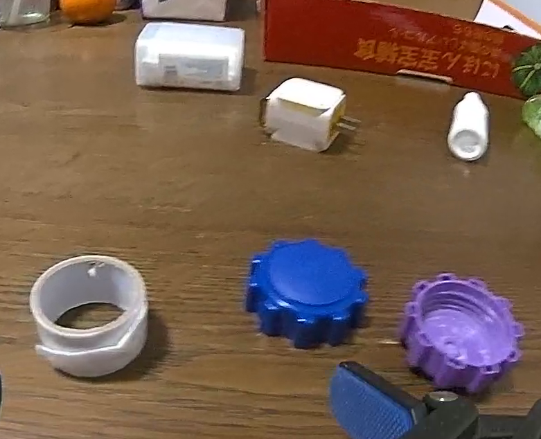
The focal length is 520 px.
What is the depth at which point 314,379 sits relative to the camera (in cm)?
20.0

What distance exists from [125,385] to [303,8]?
1.232 ft

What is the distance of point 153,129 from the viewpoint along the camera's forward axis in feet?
1.145

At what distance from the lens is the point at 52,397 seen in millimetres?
175

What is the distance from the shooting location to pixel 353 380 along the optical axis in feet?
0.426

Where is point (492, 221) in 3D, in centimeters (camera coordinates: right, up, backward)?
(14.2, 0.0, -30.9)

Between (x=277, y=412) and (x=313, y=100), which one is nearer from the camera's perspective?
(x=277, y=412)

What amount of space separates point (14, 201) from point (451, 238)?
251 mm

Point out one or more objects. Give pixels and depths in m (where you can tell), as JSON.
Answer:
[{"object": "blue ridged lid", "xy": [305, 293], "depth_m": 0.212}, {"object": "upturned purple ridged lid", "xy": [461, 332], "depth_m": 0.221}, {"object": "white charger plug", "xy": [305, 113], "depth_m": 0.332}, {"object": "white ring-shaped cap", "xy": [91, 316]}]

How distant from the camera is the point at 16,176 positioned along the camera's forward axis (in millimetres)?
288

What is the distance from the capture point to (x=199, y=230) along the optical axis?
26.7 centimetres

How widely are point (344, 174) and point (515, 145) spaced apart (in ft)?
0.611

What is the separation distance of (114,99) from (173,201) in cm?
14.7

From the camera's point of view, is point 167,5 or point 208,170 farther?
point 167,5

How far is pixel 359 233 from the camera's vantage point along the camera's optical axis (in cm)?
28.2

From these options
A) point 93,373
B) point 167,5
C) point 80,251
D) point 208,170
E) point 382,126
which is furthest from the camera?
point 167,5

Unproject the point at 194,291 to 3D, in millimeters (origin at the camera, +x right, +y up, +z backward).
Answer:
(-34, -33, -231)

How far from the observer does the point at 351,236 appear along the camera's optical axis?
0.278 m
